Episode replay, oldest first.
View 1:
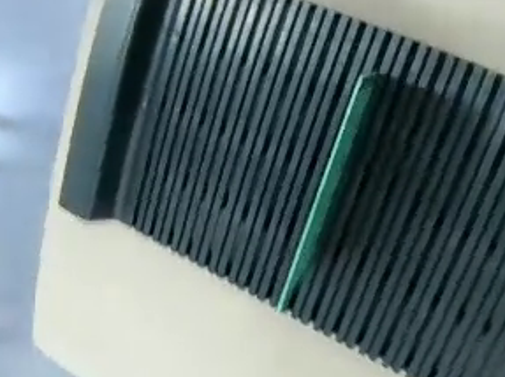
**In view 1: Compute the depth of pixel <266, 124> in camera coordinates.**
It's roughly 14.7in from the lens.

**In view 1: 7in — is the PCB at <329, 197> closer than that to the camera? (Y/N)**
N.

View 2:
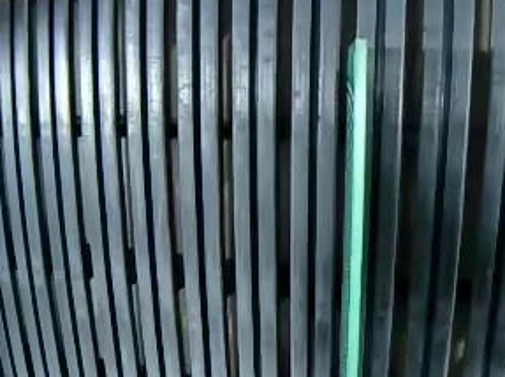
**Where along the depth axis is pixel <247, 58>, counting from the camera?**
6.3in, roughly.

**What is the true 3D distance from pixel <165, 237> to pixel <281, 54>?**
I get 2.4in.

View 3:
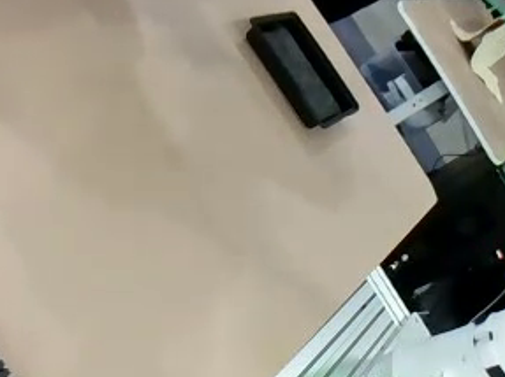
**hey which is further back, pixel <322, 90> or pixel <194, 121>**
It's pixel <322, 90>.

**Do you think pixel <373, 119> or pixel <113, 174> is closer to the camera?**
Pixel <113, 174> is the nearer one.

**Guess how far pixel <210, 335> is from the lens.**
Pixel <210, 335> sits about 23.4in away.

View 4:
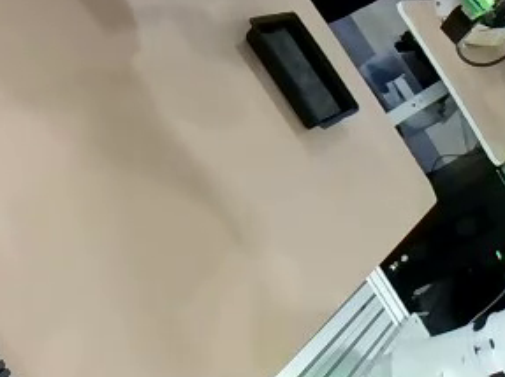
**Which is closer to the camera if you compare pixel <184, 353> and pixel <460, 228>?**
It's pixel <184, 353>.

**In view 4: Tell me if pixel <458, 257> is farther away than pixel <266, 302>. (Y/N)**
Y.

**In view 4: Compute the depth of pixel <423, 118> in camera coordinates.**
81.2in, roughly.

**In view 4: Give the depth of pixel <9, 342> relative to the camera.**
Roughly 17.9in from the viewpoint.

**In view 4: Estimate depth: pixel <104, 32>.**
The camera is 27.7in from pixel <104, 32>.

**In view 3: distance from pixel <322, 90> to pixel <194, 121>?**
11.7in or so.

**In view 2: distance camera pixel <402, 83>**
It's about 5.9in away.

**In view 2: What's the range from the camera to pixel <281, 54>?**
Somewhere near 6.3in.

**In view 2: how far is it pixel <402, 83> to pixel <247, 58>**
I get 1.5in.

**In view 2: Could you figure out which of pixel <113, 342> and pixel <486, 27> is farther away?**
I think pixel <113, 342>.

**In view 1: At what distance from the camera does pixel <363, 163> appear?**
Somewhere near 13.7in.

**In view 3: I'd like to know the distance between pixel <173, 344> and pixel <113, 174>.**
Looks like 6.9in.

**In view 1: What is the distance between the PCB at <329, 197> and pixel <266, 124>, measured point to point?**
roughly 2.3in

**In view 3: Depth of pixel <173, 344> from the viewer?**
Approximately 22.0in.

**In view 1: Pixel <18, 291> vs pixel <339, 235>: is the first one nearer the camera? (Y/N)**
N.

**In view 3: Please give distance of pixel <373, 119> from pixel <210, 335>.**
About 22.9in.

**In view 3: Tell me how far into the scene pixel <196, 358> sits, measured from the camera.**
That's 22.4in.

